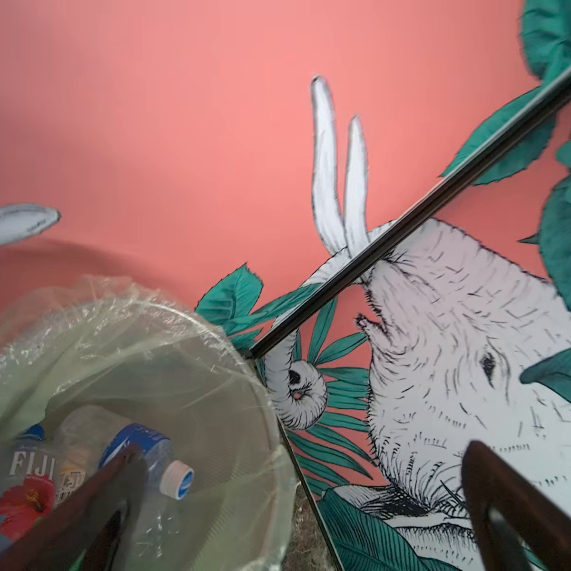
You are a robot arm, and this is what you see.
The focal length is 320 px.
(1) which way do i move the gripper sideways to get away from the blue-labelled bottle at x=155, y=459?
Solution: Right.
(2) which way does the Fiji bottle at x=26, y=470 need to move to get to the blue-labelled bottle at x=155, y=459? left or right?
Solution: Right.
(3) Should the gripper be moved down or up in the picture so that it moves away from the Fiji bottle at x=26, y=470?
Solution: Up.
